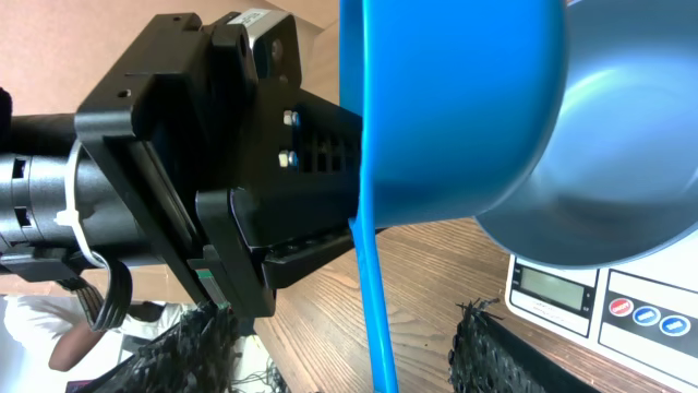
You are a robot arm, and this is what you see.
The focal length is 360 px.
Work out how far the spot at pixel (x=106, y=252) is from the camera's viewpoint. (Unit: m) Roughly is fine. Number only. 0.11
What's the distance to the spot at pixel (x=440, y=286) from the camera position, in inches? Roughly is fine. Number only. 16
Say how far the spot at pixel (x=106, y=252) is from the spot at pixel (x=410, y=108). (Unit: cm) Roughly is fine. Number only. 10
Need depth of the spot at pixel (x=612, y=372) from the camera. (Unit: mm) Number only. 252
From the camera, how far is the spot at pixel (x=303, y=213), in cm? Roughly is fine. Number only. 10
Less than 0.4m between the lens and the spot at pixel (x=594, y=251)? Yes.
